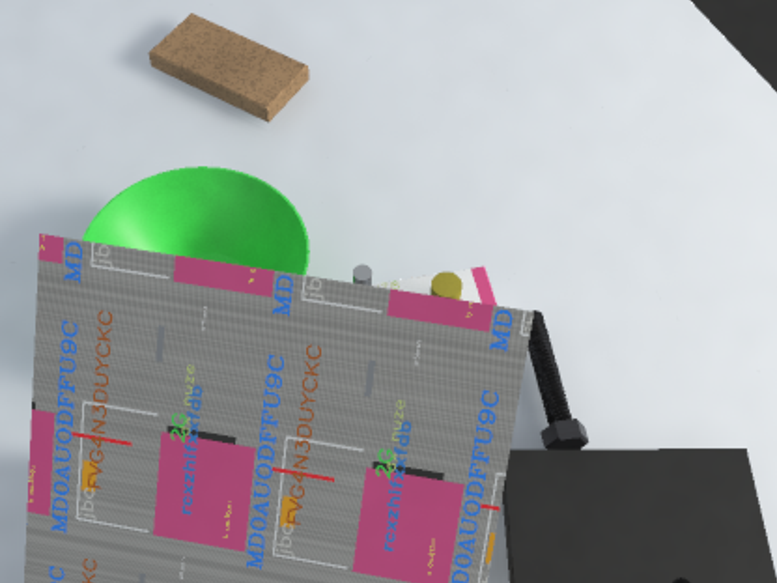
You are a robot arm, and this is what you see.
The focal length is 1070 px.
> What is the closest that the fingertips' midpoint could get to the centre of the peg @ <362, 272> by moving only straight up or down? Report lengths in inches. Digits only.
7
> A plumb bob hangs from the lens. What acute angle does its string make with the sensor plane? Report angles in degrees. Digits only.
55
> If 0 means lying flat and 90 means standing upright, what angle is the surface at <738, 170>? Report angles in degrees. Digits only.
0
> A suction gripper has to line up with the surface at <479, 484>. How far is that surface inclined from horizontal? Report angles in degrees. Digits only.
50
